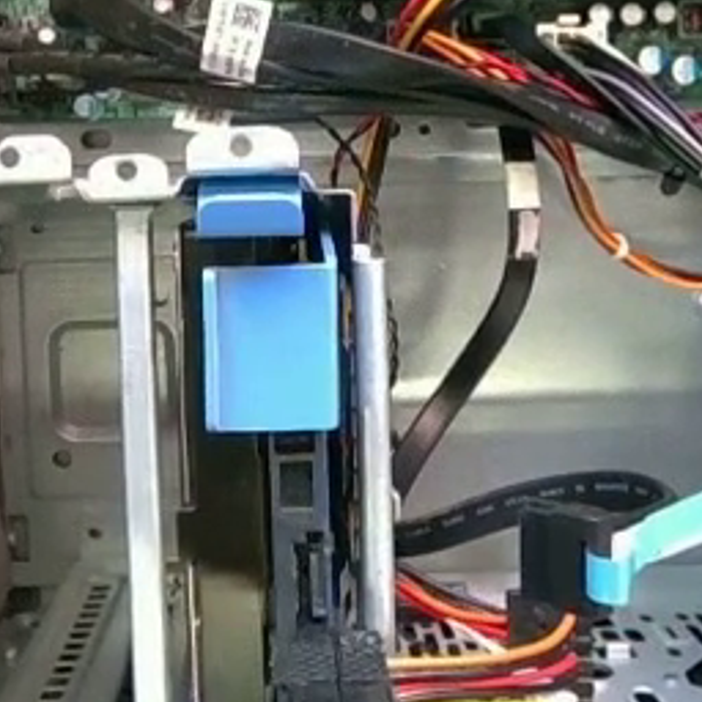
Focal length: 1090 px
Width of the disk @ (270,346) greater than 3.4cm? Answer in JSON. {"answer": false}
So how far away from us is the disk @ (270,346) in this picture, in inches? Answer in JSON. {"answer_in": 6.8}
